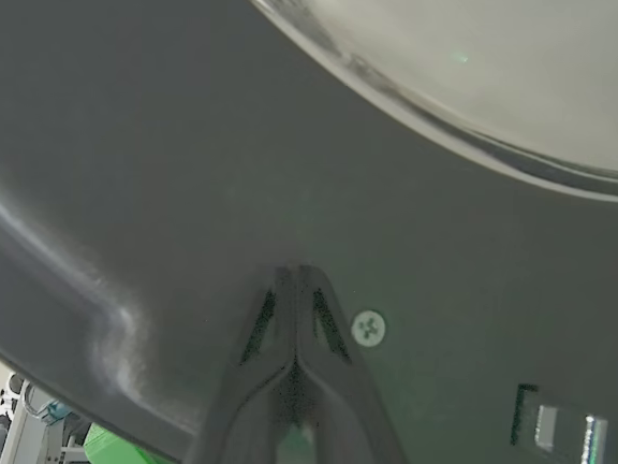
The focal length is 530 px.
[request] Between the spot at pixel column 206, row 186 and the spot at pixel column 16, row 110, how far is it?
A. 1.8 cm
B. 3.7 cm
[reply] B. 3.7 cm
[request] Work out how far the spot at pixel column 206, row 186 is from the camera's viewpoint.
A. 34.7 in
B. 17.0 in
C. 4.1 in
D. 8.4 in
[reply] C. 4.1 in
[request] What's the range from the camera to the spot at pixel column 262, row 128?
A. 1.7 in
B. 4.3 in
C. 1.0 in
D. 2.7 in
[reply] B. 4.3 in
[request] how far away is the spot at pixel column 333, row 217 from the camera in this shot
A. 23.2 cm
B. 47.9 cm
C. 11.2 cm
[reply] C. 11.2 cm
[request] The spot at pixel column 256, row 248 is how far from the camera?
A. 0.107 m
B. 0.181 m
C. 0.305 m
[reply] A. 0.107 m
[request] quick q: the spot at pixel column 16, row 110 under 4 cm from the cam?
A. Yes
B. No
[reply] B. No
